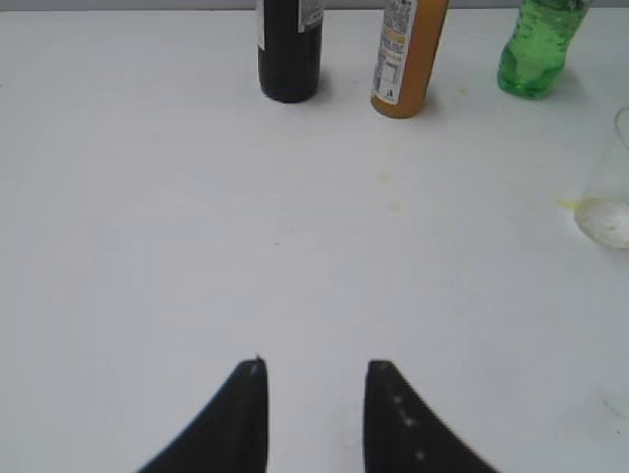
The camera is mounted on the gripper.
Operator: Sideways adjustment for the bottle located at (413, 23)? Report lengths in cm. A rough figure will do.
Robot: right: 8 centimeters
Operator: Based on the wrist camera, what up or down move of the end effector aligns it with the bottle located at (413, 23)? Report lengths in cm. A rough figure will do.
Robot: up: 8 centimeters
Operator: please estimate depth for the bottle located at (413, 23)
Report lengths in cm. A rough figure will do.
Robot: ~45 centimeters
